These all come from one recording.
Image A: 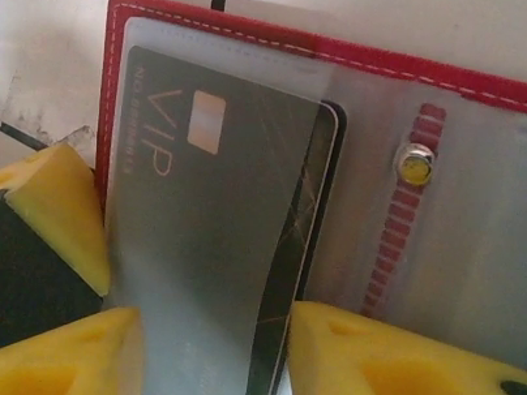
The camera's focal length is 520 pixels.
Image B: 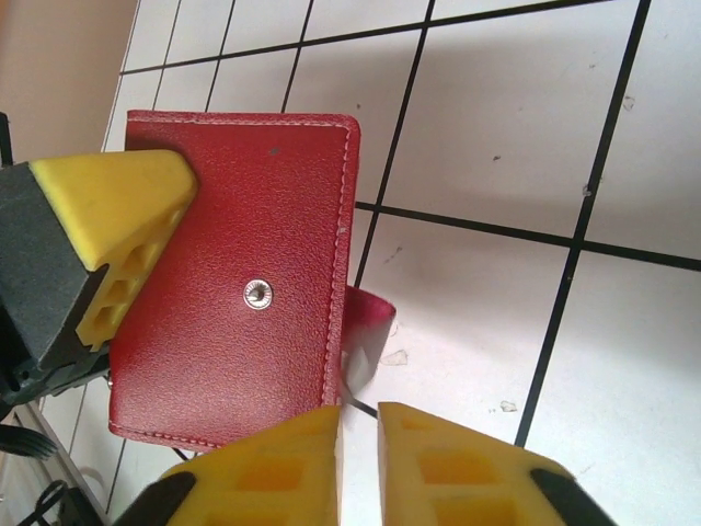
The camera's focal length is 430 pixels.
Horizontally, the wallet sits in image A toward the right.
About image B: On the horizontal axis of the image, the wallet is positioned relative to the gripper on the left.
